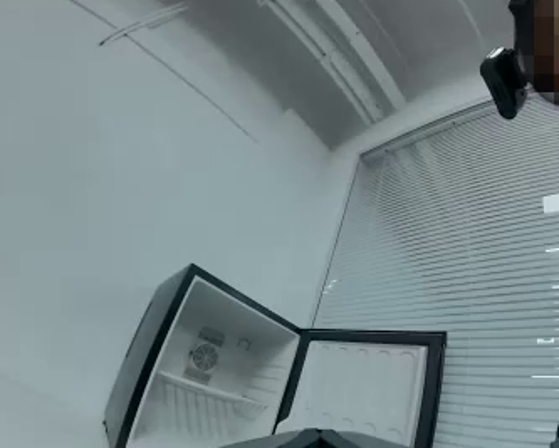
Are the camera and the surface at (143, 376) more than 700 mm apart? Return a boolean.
False

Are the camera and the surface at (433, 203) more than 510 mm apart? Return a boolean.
True

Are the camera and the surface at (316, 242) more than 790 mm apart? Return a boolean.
True

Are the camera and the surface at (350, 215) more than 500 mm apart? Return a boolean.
True

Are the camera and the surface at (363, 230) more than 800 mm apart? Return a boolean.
True

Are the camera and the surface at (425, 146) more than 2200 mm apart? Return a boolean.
False

